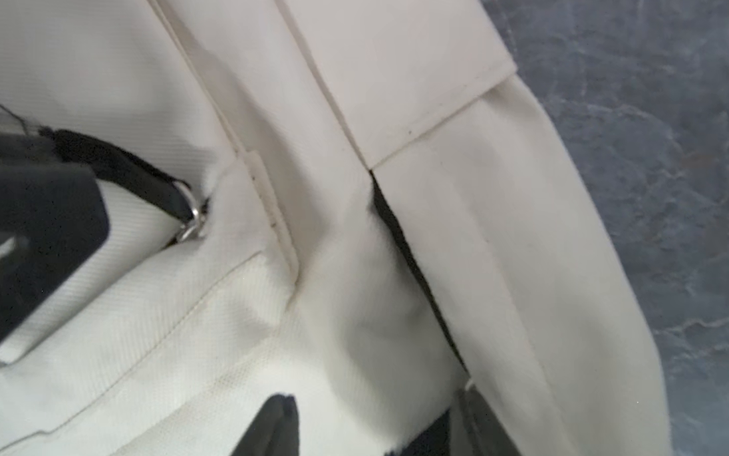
i need the depth for the spot at column 619, row 166

Approx. 119 mm.

Please report the distance between the lens and the spot at column 658, row 22.

Approx. 113 mm.

How far is the spot at column 267, row 387 away from the spot at column 483, row 240?

Approx. 71 mm.

Would the spot at column 555, row 310 be more than 200 mm from the camera in this shot?

No.

Find the distance between the spot at column 483, row 240 and the camera.

Approx. 104 mm.

Tell me how far it is between the spot at column 619, row 166 and the spot at column 555, row 310.

Approx. 46 mm.

How far into the scene is the spot at column 267, row 387, counting from the camera?

Approx. 131 mm.

